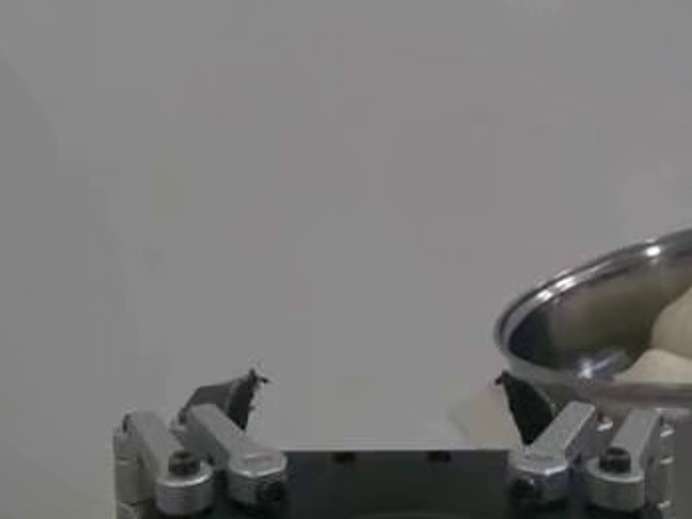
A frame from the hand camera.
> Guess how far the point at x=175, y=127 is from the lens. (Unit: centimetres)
59.5 centimeters.
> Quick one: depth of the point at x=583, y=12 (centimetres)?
59.8 centimeters.
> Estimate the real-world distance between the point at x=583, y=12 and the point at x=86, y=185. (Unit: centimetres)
49.0 centimeters.
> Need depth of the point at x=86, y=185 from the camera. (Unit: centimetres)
60.0 centimeters.
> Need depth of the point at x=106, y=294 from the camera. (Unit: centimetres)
62.1 centimeters.
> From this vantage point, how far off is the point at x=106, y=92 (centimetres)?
58.6 centimeters.
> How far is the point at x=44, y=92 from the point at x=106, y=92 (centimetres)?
5.5 centimeters.
